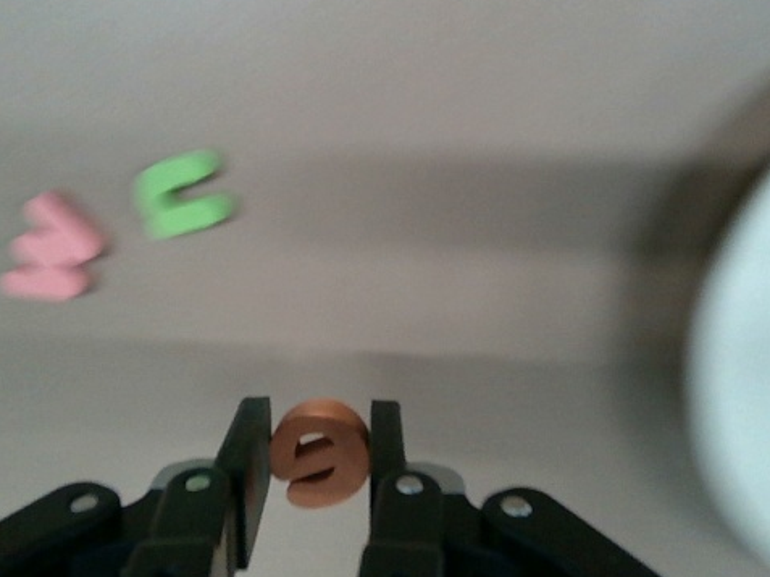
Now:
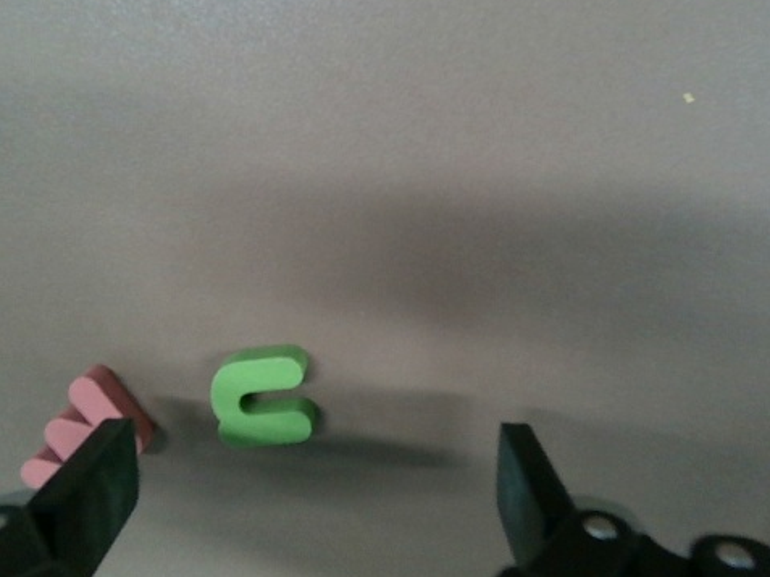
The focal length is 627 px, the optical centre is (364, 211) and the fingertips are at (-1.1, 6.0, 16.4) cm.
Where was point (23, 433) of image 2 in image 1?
out of view
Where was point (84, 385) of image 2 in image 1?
[44, 204]
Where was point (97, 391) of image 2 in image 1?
[57, 209]
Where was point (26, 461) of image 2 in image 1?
[2, 274]
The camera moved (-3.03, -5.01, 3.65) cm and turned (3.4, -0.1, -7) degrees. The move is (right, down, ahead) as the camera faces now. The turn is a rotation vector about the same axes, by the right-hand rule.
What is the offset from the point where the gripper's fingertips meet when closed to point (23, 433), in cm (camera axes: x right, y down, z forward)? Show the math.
In image 1: out of view, so can't triangulate
Depth ≈ 16.8 cm
Right of the camera = (x - centre x) · depth / focal length = (23 - 364) · 16.8 / 627 = -9.1 cm
Down from the camera = (y - centre y) · depth / focal length = (433 - 211) · 16.8 / 627 = 5.9 cm
From the fingertips = (right, down, depth) - fingertips = (-9.1, 5.9, 16.8) - (-1.1, 6.0, 16.4) = (-8.0, -0.1, 0.4) cm
Between the fingers? no
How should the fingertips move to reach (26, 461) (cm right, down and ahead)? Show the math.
In image 1: (2, 274)
Lens distortion: small
Without the rotation = (2, 274) rotated by (-3.4, 0.1, 7) degrees = (-6, 267)
Parallax in y = 267 - 461 = -194 px
Pixels from centre = 267 - 211 = 56 px
Depth = (focal length · move down - pixels from centre · move ahead) / parallax = (627 · (-5.01) - 56 · 3.65) / (-194) = (-3141.27 - 204.4) / (-194) = -3345.67 / (-194) = 17.2 cm
Right of the camera ≈ -9.4 cm
Down from the camera ≈ 7.0 cm
From the fingertips = (right, down, depth) - fingertips = (-9.4, 7.0, 17.2) - (-1.1, 6.0, 16.4) = (-8.3, 1.0, 0.8) cm
Between the fingers? no
